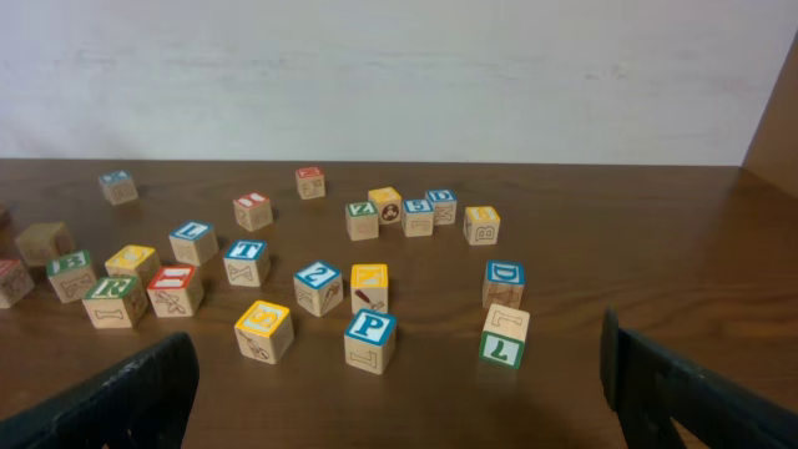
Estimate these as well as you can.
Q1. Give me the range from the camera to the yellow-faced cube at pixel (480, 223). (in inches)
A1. 16.8 inches or so.

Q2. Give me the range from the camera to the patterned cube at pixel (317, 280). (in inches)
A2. 13.2 inches or so.

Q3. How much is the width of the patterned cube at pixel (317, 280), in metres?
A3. 0.043 metres

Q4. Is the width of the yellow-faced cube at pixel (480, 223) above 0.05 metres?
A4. No.

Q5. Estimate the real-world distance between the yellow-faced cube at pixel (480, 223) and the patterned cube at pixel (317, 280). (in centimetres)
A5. 18.5 centimetres

